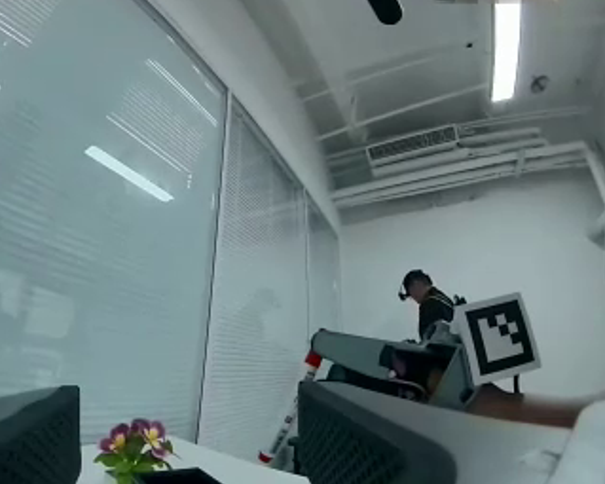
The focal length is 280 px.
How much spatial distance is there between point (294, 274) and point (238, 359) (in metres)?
0.844

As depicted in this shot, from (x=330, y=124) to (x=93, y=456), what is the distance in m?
3.435

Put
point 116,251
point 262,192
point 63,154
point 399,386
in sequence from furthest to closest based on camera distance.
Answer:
point 262,192
point 116,251
point 63,154
point 399,386

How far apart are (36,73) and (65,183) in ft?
1.017

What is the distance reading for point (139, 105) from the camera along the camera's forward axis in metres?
0.781

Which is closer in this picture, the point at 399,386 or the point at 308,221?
the point at 399,386

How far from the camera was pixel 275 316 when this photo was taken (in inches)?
59.35

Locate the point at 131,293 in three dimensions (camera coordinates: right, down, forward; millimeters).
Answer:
(-449, 143, 664)

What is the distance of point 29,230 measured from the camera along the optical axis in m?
0.411

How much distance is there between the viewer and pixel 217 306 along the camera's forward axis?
101.3 cm

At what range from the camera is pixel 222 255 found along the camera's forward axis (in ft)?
3.632

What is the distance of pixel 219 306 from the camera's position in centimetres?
102.9

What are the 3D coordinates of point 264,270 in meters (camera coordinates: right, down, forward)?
(-0.187, 0.145, 1.453)

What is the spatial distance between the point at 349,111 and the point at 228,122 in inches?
75.43

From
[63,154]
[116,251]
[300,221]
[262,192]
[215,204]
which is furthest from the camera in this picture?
[300,221]

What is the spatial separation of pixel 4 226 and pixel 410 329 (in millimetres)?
3193

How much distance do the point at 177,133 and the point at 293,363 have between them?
1.384 meters

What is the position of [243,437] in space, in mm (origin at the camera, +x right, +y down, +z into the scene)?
(-196, 828, 1061)

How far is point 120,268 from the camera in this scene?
2.092 ft

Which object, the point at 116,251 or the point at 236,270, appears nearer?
the point at 116,251

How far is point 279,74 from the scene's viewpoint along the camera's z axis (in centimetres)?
236.6

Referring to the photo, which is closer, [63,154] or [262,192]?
[63,154]

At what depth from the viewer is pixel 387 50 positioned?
7.813 ft
